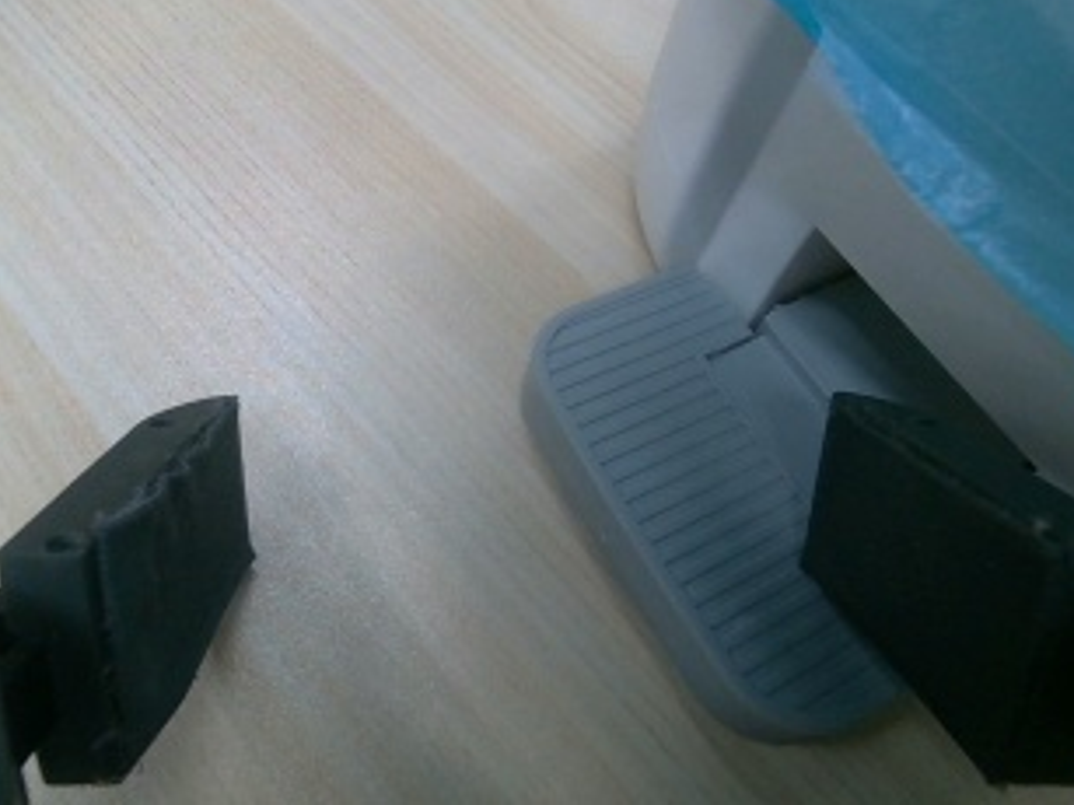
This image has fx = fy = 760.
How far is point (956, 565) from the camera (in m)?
0.069
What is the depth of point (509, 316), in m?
0.134
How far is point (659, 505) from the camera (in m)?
0.108
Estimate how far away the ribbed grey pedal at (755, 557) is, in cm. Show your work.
Real size ≈ 6.8 cm
Opposite edges: (607, 300), (852, 724)
Size in pixels = √((852 - 607)² + (724 - 300)²) = 490 px
Distance from the camera = focal length · real size / size in pixels = 760 · 6.8 / 490 = 10.5 cm
